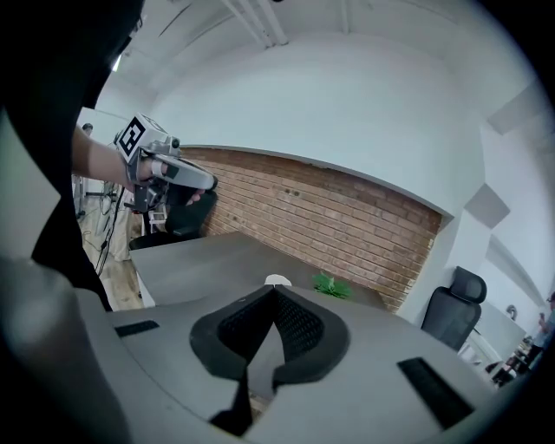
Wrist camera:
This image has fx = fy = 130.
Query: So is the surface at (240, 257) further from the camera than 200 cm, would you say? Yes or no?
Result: no
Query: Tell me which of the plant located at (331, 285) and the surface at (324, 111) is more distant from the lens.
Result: The surface at (324, 111) is the farther one.
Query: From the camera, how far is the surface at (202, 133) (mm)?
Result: Estimated at 1048 mm.
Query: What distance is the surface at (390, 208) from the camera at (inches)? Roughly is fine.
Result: It's roughly 27 in from the lens.
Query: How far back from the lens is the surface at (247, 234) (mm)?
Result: The camera is 1080 mm from the surface at (247, 234).
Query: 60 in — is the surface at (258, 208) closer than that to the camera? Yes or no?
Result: yes
